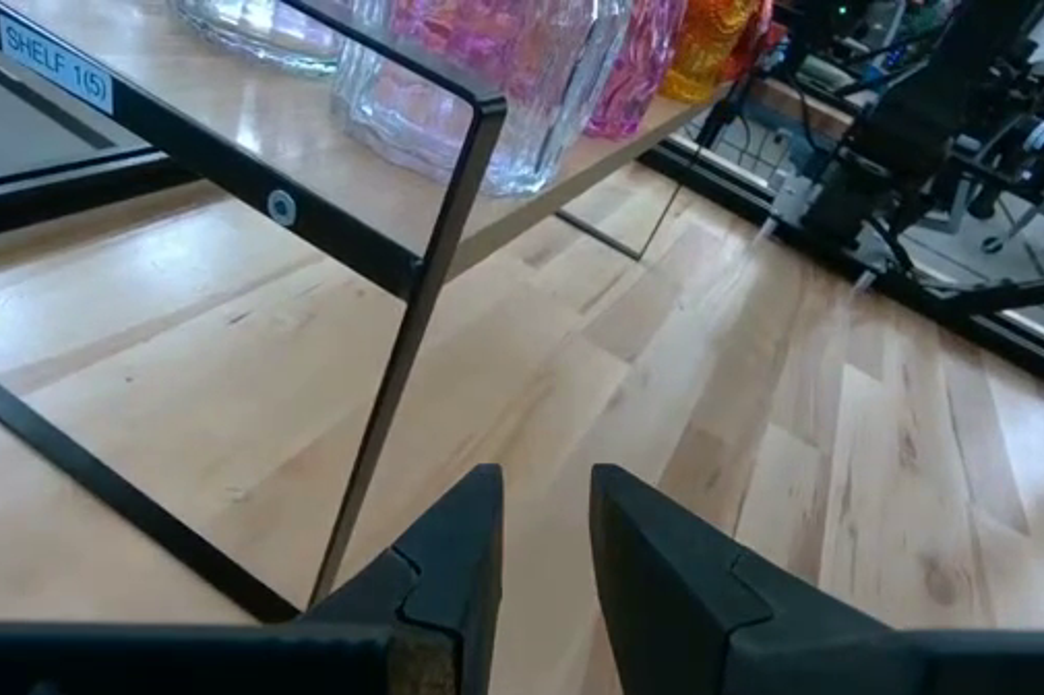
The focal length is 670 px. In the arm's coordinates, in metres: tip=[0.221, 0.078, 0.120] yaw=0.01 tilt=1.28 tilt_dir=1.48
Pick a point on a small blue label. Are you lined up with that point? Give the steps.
Small blue label: at (52, 61)
Spot straight below the gripper: below the image
Error right in the image ≈ -0.120 m
Error up in the image ≈ 0.089 m
Image right, in the arm's axes = (cos(yaw), sin(yaw)) = (cos(0.01), sin(0.01)) = (1.000, 0.010)
Image up, in the arm's axes = (-sin(yaw), cos(yaw)) = (-0.010, 1.000)
Move = error right · image right + error up · image up = -0.120 · (1.000, 0.010) + 0.089 · (-0.010, 1.000) = (-0.121, 0.088) m
New position = tip + move = (0.221, 0.078) + (-0.121, 0.088) = (0.100, 0.166) m
Distance to move = √((-0.121)² + 0.088²) = 0.150 m
Lined up (within 0.02 m)? 0.150 ≥ 0.02, so no
